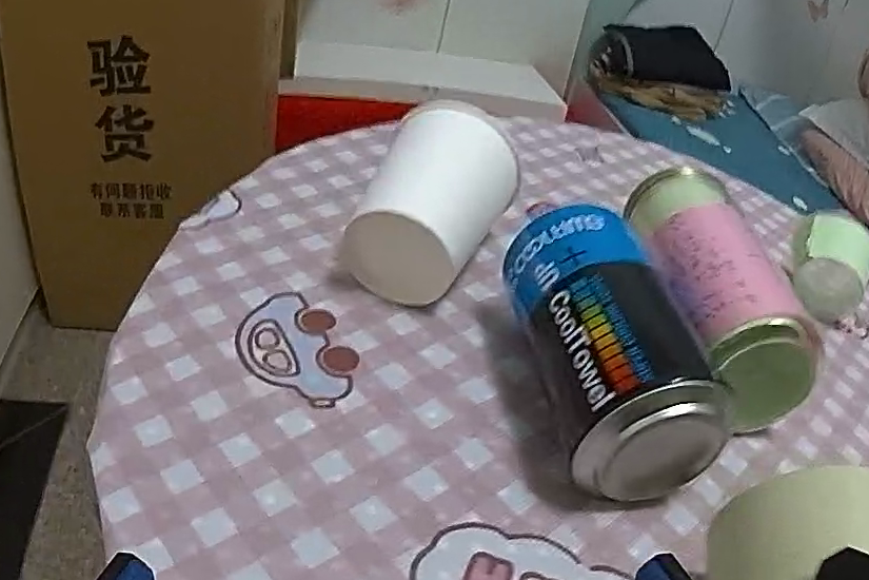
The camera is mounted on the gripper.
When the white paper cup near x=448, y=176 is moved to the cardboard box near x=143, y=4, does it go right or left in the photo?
Left
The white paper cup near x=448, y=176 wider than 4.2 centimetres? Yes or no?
Yes
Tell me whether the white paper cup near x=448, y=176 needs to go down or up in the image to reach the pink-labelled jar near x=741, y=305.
Down
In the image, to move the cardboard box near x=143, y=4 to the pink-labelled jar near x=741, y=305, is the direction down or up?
Down
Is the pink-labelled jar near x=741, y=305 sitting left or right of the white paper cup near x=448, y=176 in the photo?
Right
